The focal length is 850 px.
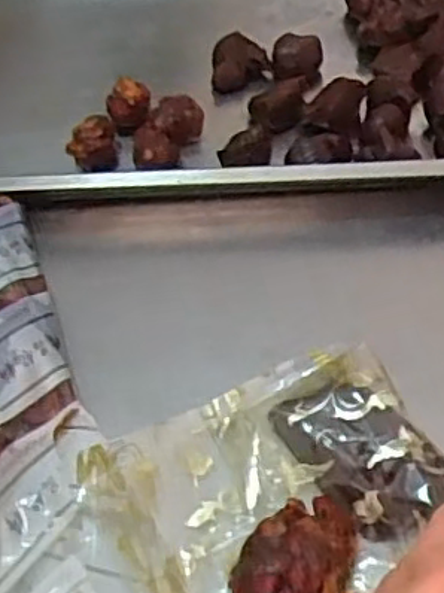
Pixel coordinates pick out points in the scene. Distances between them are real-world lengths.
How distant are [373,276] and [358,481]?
0.195 metres

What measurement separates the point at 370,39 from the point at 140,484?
0.467 metres

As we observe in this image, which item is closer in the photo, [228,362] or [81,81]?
[228,362]

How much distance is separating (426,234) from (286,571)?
0.302 m

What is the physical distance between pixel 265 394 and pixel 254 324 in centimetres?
9.4

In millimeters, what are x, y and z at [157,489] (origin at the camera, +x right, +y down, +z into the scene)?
(-40, 116, 520)

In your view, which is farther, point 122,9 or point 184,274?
point 122,9

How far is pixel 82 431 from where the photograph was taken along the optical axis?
1.803 feet

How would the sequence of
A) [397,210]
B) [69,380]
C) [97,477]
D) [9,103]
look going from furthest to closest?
1. [9,103]
2. [397,210]
3. [69,380]
4. [97,477]

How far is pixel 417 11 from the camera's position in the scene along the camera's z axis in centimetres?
79.6

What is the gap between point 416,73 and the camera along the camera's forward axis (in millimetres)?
731

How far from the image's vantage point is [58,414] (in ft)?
1.788

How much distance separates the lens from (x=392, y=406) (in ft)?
1.734

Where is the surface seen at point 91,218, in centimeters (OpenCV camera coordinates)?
(-10.8, -6.5, 69.9)

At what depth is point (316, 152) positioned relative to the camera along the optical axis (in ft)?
2.205

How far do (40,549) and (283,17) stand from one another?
1.874 feet

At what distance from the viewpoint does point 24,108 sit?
793 millimetres

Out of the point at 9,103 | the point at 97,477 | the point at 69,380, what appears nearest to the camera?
the point at 97,477

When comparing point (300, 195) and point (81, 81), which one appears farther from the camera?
point (81, 81)

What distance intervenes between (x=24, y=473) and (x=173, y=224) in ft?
0.811

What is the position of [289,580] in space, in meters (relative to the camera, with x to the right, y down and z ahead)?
(0.035, 0.149, 0.460)

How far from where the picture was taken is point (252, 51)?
0.768 m

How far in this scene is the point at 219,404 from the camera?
0.559m
